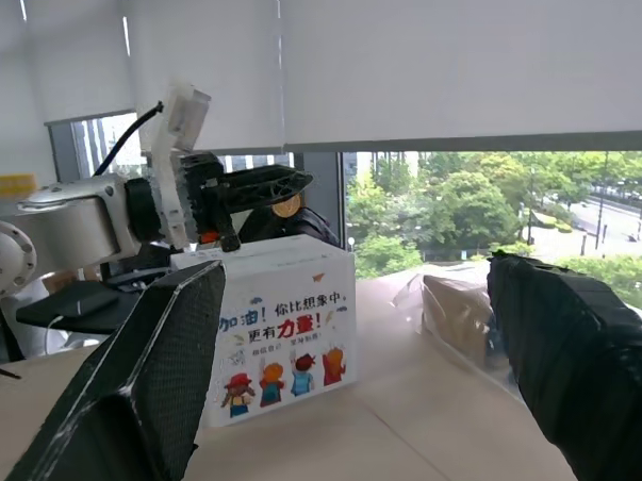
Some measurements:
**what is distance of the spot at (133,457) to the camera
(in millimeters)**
61 millimeters

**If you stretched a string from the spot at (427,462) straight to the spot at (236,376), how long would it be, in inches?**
6.7 inches

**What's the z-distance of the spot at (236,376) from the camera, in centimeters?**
37.1 centimeters

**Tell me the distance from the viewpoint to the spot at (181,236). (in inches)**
11.8 inches

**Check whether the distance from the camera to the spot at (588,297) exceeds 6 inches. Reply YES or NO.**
NO

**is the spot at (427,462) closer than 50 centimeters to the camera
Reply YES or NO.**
YES

